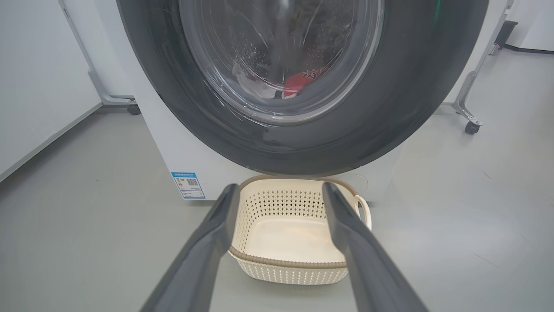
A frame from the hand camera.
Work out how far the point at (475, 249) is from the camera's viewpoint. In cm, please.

Estimated at 53 cm.

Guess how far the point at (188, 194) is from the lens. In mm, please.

613 mm from the camera.

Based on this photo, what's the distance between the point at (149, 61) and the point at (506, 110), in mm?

About 1723 mm, straight-line.

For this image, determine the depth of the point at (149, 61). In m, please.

Somewhere near 0.35 m.

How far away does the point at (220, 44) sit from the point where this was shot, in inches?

16 in or so.

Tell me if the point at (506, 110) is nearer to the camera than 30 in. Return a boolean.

False

